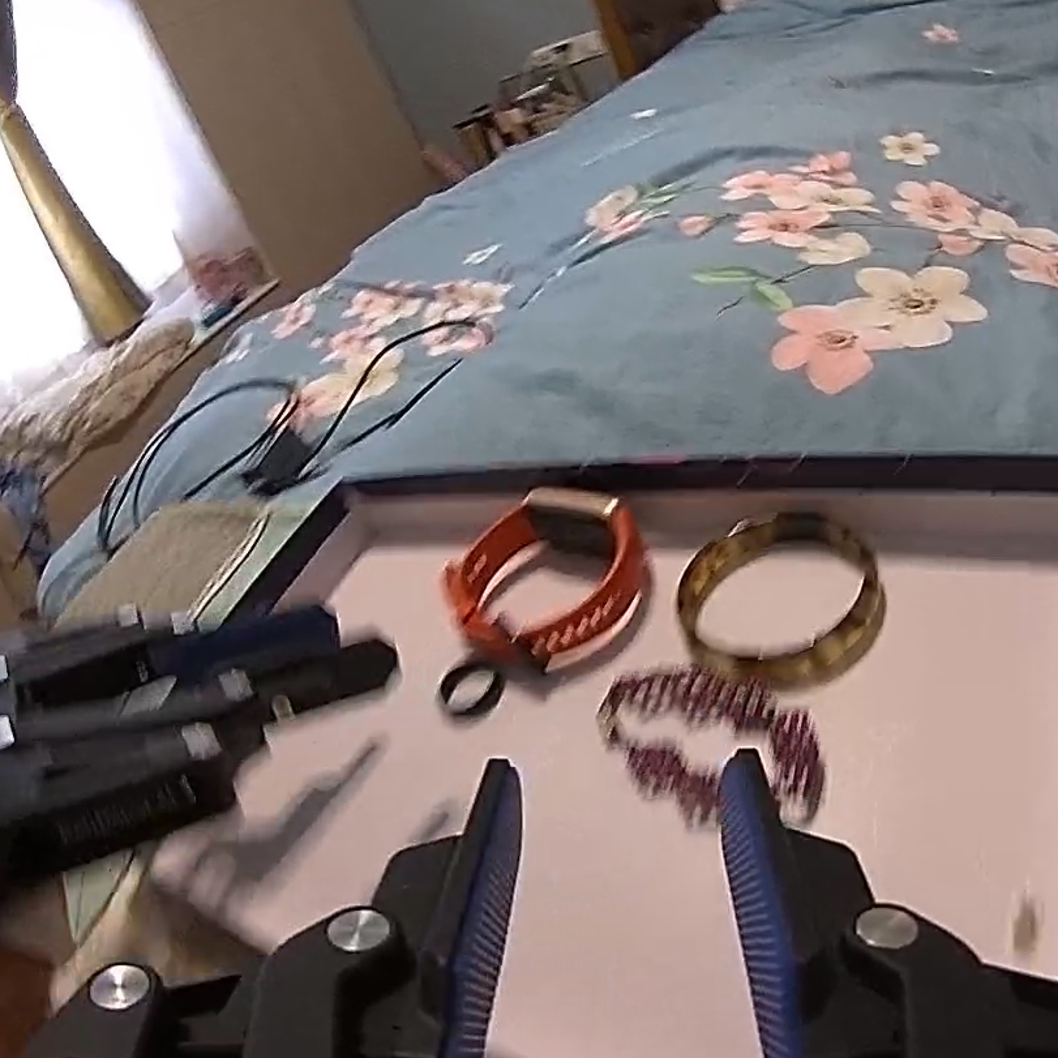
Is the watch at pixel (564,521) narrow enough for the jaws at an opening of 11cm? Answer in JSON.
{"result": true}

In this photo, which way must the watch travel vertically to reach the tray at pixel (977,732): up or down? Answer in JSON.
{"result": "down"}

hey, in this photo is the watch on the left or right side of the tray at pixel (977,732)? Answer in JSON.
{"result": "left"}

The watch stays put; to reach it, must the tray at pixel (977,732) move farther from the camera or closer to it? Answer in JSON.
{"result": "farther"}

